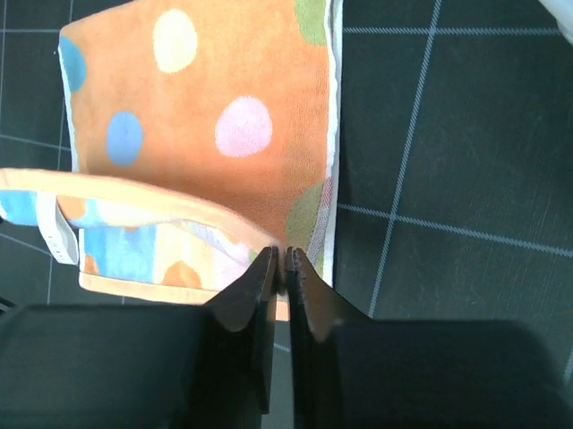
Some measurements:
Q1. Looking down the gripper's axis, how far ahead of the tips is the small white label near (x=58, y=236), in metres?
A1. 0.062 metres.

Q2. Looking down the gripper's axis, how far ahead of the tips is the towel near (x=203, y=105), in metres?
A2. 0.142 metres.

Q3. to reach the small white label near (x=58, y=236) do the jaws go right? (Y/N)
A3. N.

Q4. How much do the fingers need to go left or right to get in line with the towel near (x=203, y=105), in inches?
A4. 2.3 inches left.

